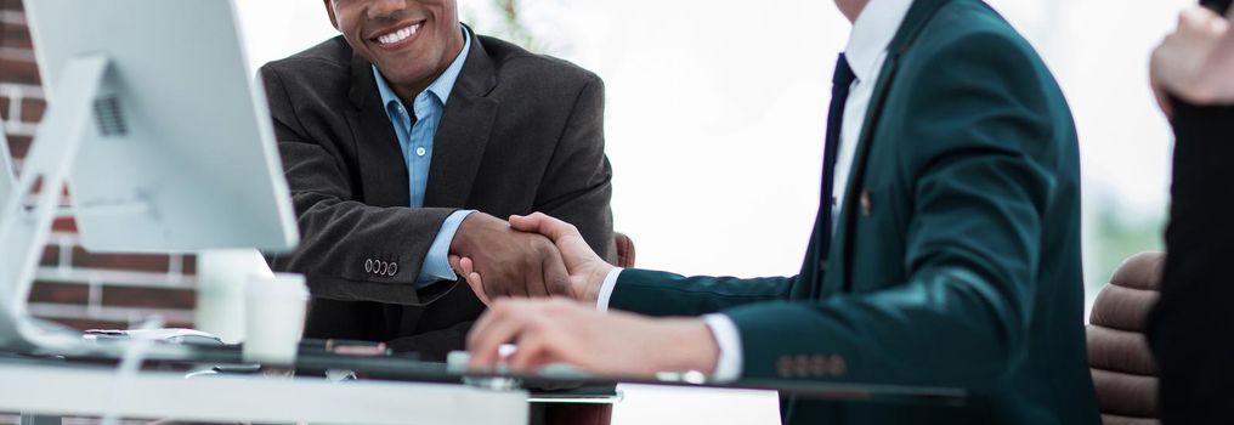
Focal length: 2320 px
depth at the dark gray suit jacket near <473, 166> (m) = 2.98
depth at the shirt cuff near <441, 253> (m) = 2.72
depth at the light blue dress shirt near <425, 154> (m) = 3.01
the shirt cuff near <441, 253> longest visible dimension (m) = 0.10
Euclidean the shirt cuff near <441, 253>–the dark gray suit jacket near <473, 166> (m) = 0.28
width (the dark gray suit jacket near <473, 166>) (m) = 0.47
